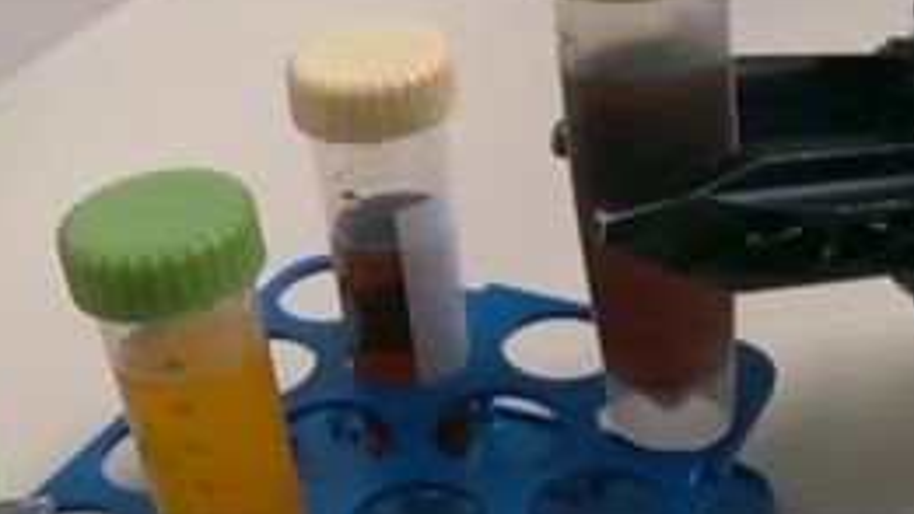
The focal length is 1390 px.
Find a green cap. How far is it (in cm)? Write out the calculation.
Location: (155, 246)
Opposite edges: (63, 269), (257, 221)
Apparent span = sqrt((257 - 63)**2 + (269 - 221)**2) = 200 px
Actual span ~ 3.2 cm
Depth = focal length * actual span / apparent span = 1390 * 3.2 / 200 = 22.2 cm
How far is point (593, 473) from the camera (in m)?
0.280
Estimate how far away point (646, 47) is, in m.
0.231
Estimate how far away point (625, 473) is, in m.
0.279
